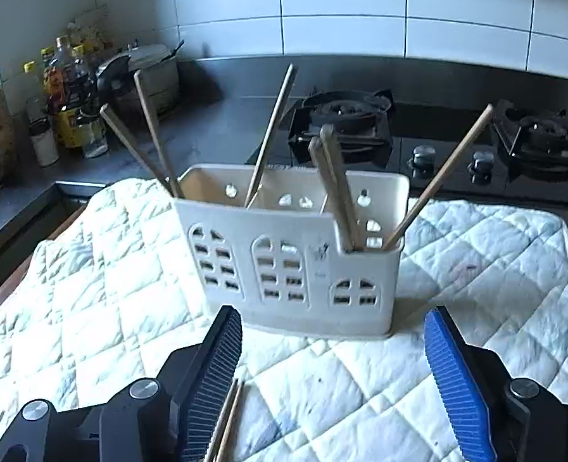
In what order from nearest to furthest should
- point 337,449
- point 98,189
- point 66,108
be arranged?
1. point 337,449
2. point 98,189
3. point 66,108

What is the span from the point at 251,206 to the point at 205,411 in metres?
0.273

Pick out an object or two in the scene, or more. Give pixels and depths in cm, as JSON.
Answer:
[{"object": "quilted cloth", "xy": [382, 450], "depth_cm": 26.6}, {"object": "white holder", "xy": [296, 256], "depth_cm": 31.2}]

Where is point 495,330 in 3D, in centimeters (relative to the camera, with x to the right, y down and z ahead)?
(20.8, 10.2, 33.9)

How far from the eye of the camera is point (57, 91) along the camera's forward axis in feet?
2.715

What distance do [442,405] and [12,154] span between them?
0.995 metres

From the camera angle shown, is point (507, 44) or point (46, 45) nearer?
point (507, 44)

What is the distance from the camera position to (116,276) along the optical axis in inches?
18.42

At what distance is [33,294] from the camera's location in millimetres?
448

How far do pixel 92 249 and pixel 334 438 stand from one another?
0.418m

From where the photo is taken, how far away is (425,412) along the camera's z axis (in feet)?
0.938

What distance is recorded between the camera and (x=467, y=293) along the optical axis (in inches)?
15.19

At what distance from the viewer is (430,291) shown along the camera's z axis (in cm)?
39.6

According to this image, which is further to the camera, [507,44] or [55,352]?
[507,44]

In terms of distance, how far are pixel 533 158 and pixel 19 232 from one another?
42.11 inches

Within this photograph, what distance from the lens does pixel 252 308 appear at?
0.371 meters

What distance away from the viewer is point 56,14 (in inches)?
35.80

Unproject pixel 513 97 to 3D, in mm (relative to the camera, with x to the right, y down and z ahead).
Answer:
(595, -350, 848)
